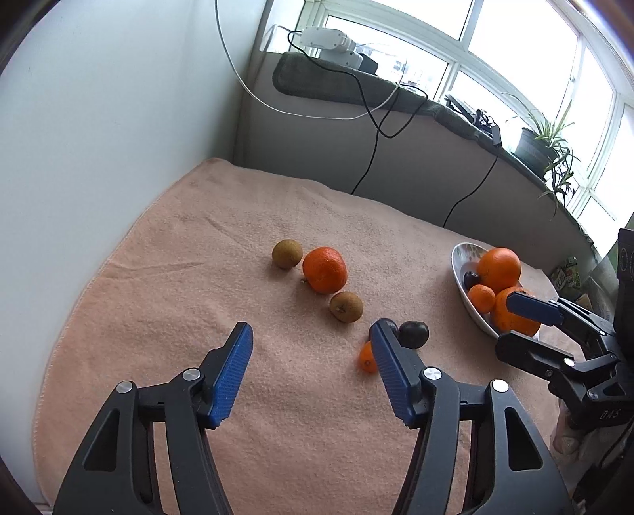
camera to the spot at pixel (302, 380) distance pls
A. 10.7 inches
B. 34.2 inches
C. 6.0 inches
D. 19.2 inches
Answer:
C. 6.0 inches
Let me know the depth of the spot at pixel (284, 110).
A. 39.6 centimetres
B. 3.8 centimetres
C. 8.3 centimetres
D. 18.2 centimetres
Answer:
A. 39.6 centimetres
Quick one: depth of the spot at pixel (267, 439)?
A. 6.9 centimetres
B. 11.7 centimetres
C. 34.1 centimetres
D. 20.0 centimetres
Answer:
B. 11.7 centimetres
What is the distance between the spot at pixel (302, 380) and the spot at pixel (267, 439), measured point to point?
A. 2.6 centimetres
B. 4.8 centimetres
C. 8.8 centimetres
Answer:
B. 4.8 centimetres
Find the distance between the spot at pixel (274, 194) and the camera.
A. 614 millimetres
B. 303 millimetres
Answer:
B. 303 millimetres
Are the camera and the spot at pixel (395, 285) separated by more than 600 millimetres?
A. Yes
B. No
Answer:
B. No
